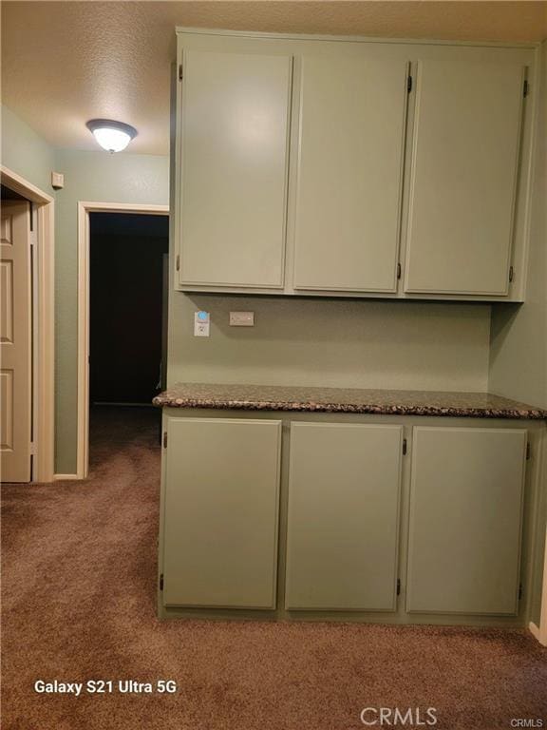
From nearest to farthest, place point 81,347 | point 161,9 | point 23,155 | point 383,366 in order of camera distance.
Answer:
point 161,9
point 383,366
point 23,155
point 81,347

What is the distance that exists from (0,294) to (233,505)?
2554mm

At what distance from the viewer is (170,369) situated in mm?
2279

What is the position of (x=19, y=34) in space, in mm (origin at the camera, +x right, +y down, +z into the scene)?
(-1143, -1485, 2025)

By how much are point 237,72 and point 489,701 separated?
2.61 meters

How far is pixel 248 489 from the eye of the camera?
6.17ft

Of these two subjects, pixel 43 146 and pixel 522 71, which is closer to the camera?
pixel 522 71

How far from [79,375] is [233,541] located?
85.7 inches

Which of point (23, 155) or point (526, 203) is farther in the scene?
point (23, 155)

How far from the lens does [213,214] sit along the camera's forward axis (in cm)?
198

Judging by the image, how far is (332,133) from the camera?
6.41ft

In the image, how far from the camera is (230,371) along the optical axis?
230cm

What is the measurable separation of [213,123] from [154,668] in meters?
2.19

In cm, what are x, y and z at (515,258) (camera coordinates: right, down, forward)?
(109, -48, 203)

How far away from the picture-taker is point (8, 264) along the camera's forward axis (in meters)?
3.30

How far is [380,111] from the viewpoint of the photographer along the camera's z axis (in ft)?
6.40

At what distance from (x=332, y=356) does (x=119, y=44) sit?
1.77m

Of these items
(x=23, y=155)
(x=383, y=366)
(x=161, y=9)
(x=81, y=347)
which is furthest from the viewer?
(x=81, y=347)

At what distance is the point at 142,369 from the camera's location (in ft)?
22.5

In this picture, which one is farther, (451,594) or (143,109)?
(143,109)

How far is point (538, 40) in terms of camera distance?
195 cm

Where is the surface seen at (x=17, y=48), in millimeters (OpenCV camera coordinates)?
(-1213, -1497, 2133)

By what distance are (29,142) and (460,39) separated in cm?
266
